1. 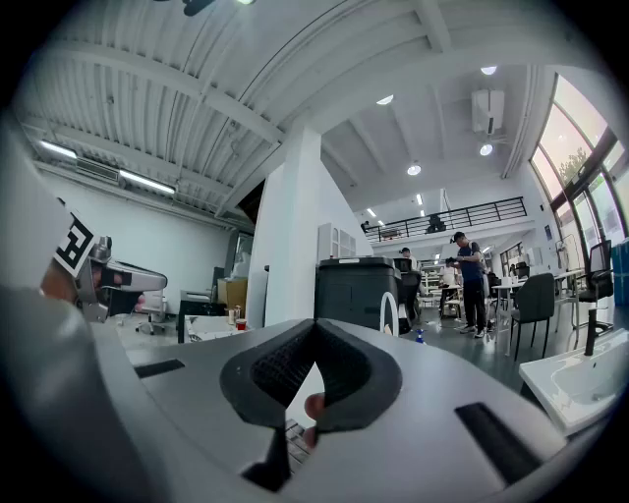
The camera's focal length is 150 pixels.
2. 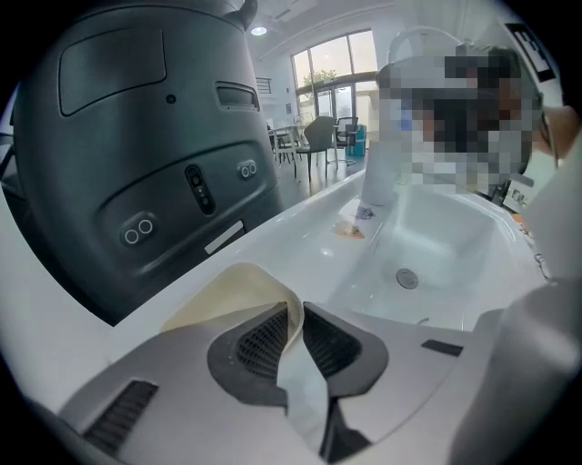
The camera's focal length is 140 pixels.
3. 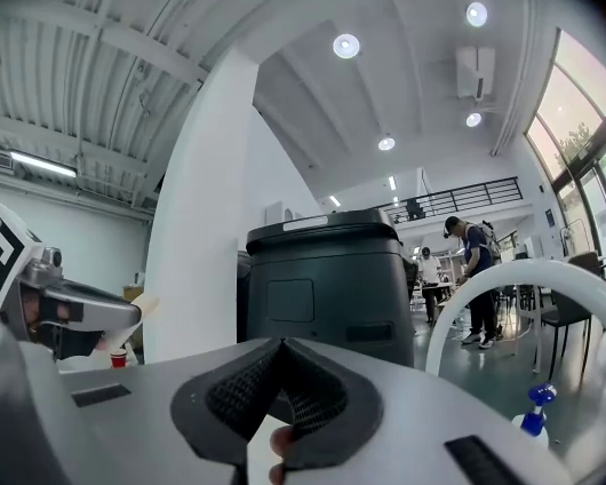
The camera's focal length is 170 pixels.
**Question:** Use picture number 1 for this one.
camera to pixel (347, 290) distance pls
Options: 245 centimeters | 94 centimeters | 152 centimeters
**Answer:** 94 centimeters

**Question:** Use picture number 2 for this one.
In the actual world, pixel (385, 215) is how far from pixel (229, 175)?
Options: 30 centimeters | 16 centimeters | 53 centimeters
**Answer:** 30 centimeters

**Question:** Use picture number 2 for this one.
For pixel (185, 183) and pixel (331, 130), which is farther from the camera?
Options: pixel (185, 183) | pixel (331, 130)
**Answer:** pixel (331, 130)

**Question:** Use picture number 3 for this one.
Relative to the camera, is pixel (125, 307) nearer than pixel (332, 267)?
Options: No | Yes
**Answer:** Yes

